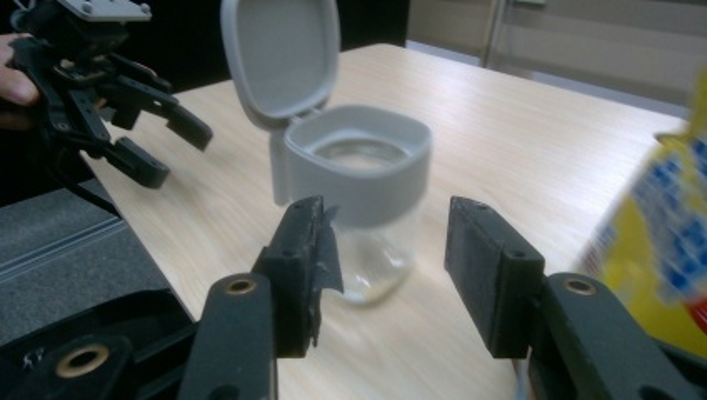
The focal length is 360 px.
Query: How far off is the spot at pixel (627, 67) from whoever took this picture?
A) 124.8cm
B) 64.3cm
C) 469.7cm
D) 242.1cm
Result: A
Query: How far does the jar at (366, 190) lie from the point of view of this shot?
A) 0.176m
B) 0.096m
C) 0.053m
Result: A
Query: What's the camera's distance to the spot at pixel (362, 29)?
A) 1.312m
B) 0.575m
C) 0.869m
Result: A
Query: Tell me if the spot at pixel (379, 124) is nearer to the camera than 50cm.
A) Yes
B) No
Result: A
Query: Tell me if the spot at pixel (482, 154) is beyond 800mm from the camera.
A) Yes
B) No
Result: B
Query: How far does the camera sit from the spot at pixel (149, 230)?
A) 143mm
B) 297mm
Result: B
